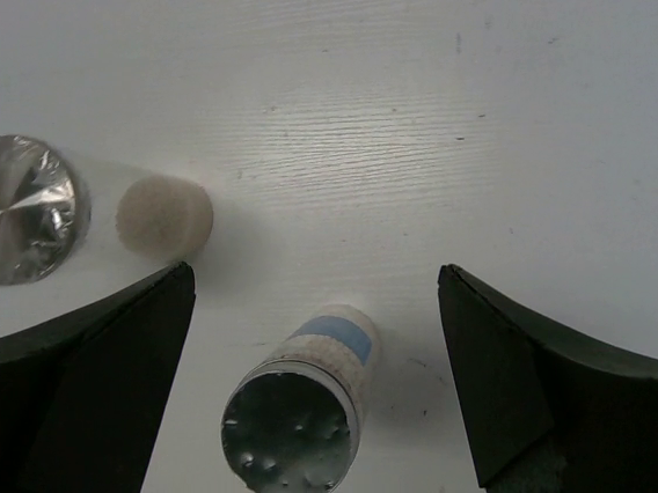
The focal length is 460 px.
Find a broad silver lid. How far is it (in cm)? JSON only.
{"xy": [27, 203], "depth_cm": 20.0}
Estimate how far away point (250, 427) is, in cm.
18.7
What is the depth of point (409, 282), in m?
0.325
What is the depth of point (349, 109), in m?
0.334
